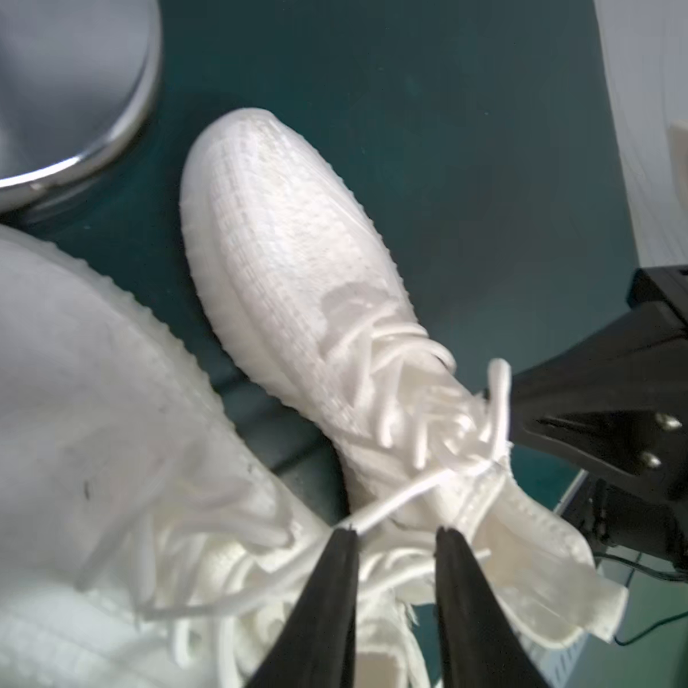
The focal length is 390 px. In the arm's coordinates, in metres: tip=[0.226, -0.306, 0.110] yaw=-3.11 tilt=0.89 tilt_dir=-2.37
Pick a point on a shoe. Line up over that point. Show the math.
Shoe: at (302, 294)
Where the gripper would land: (310, 505)
Gap right in the image ≈ 0.005 m, after correcting for the viewing angle (in raw pixels, the point is left of the landing spot)
Gap up in the image ≈ 0.068 m
Image right, in the arm's axes = (cos(yaw), sin(yaw)) = (cos(-3.11), sin(-3.11)) = (-1.000, -0.032)
Image up, in the arm's axes = (-sin(yaw), cos(yaw)) = (0.032, -1.000)
Move = gap right × image right + gap up × image up = 0.005 × (-1.000, -0.032) + 0.068 × (0.032, -1.000) = (-0.003, -0.068) m
Goal = tip + move = (0.226, -0.306) + (-0.003, -0.068) = (0.223, -0.374) m
Length of the move = √((-0.003)² + (-0.068)²) = 0.068 m
Lined up before moving (within 0.02 m)? 0.068 ≥ 0.02, so no
